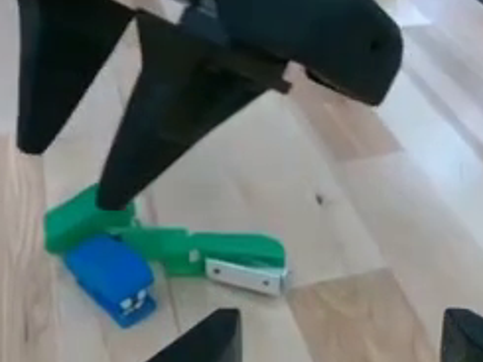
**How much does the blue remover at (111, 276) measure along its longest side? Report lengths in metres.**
around 0.038 m

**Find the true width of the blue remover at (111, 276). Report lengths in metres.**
around 0.022 m

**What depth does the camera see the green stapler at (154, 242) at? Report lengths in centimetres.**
around 25.1 cm

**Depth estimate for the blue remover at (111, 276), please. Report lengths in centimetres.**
around 22.9 cm

